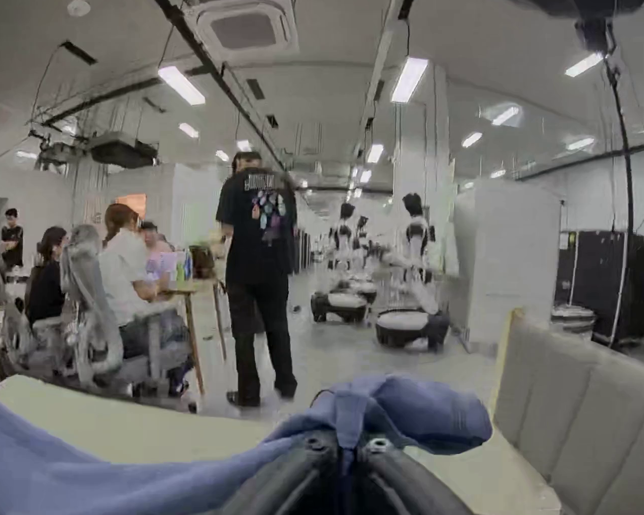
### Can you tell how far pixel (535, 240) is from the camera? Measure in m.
Its depth is about 2.404 m.

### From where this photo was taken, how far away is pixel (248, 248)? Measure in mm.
Somewhere near 1544 mm.

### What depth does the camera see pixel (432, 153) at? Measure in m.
Maybe 3.362 m.

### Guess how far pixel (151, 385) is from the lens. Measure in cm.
114.5 cm.

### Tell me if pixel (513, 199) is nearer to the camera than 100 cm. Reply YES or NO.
NO

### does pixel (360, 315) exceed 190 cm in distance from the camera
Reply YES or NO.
YES

